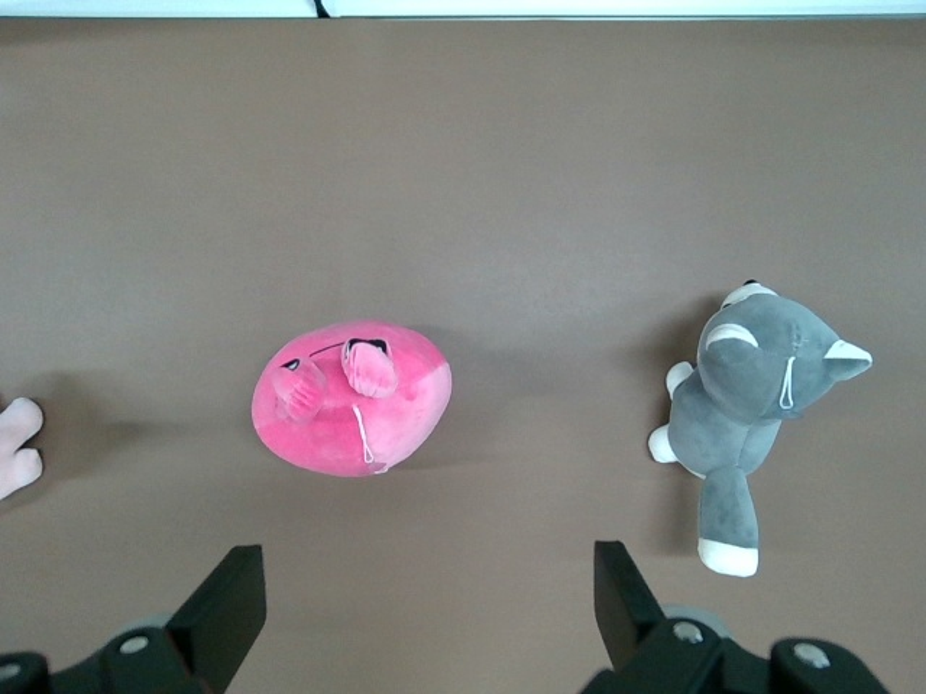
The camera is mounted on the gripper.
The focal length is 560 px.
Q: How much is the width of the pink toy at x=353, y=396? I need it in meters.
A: 0.171 m.
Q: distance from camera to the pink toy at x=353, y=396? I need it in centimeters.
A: 46.0 cm.
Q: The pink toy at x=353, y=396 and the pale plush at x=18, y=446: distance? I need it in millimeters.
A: 407 mm.
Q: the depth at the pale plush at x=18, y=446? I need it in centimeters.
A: 58.6 cm.
